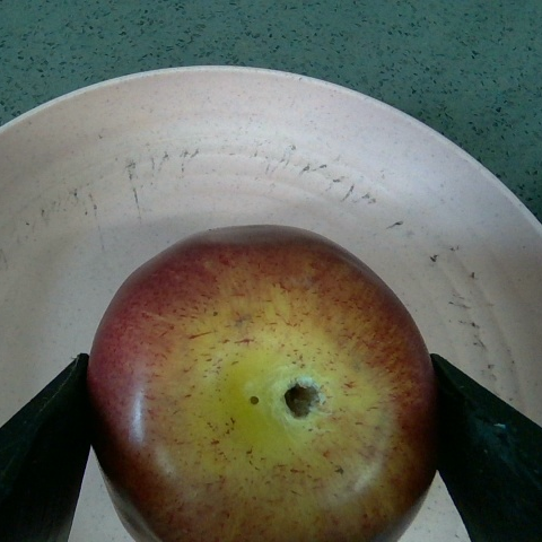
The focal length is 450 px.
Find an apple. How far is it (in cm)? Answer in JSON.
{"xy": [261, 381], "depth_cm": 7.7}
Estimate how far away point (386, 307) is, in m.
0.085
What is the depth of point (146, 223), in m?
0.167
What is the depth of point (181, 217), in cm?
16.9
